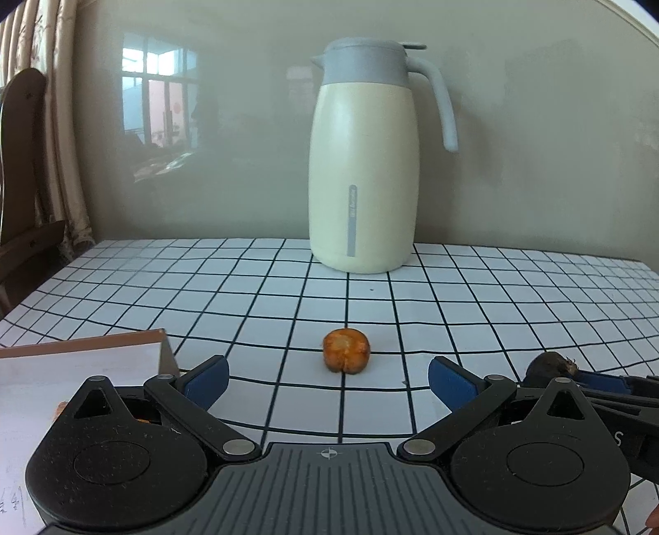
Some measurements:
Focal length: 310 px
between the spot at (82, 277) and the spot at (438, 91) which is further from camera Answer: It would be the spot at (82, 277).
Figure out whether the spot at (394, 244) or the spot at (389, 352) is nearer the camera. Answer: It's the spot at (389, 352).
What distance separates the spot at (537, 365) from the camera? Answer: Around 16.7 centimetres.
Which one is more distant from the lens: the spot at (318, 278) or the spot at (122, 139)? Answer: That would be the spot at (122, 139).
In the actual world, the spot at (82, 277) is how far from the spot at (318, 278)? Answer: About 35.1 centimetres, straight-line.
